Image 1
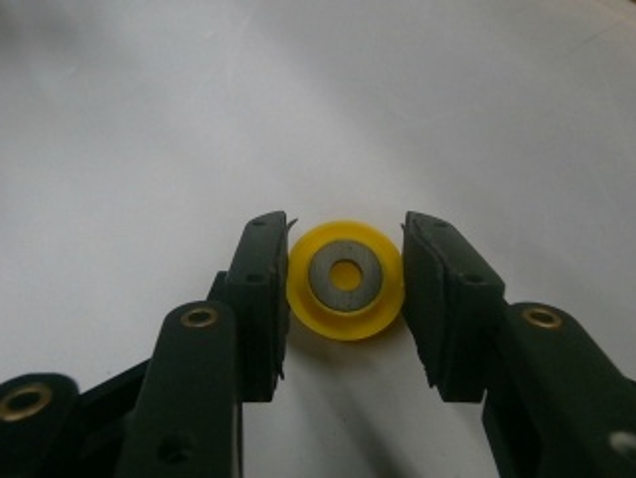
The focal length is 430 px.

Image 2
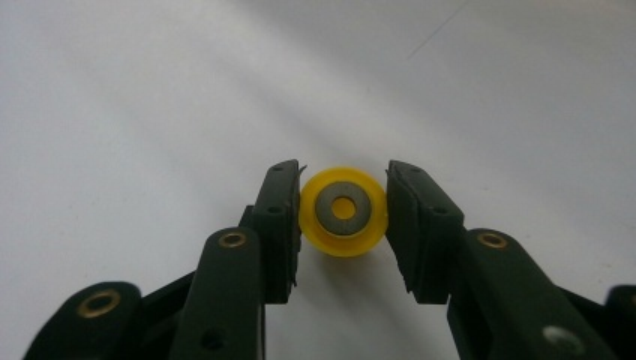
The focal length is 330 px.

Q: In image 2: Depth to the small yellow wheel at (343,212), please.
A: 91 millimetres
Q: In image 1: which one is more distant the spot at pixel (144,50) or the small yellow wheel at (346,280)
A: the spot at pixel (144,50)
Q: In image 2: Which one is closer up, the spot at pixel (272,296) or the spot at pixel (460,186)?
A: the spot at pixel (272,296)
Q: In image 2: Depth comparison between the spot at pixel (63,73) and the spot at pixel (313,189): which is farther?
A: the spot at pixel (63,73)
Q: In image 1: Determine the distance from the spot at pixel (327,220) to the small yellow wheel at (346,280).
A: 39 millimetres
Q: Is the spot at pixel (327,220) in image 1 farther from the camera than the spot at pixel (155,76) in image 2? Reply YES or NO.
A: NO
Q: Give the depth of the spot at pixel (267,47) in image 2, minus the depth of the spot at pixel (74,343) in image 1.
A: 63 millimetres
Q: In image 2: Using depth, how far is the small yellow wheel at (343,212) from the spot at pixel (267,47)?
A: 117 millimetres
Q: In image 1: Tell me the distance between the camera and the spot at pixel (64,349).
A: 108 millimetres
